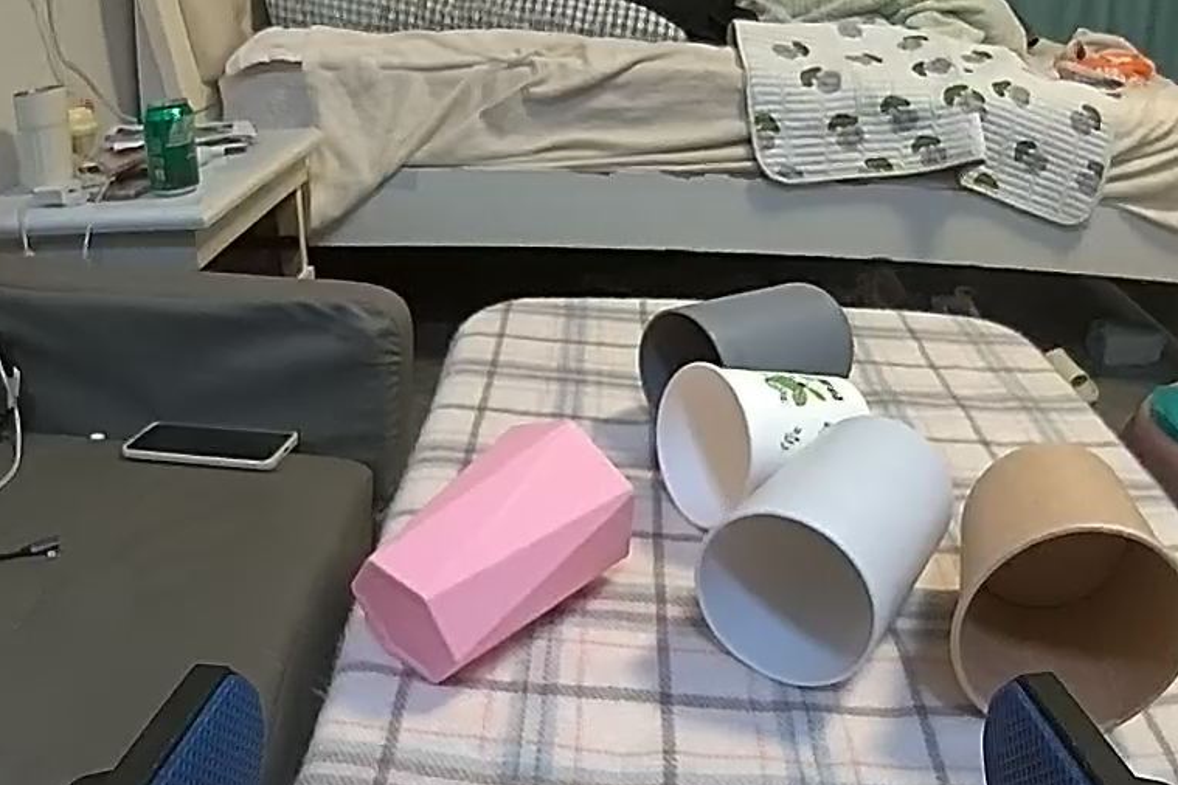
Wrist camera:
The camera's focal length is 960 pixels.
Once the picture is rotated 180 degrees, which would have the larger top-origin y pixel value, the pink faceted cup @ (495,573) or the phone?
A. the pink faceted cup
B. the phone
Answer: B.
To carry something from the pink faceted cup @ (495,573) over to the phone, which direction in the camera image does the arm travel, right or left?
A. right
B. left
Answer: B.
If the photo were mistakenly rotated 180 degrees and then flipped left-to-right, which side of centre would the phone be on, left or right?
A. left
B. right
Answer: A.
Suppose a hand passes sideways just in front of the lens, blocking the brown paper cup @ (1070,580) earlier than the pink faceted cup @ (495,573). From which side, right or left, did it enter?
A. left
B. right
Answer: B.
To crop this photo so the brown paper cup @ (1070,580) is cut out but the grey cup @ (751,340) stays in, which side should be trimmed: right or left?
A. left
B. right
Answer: B.
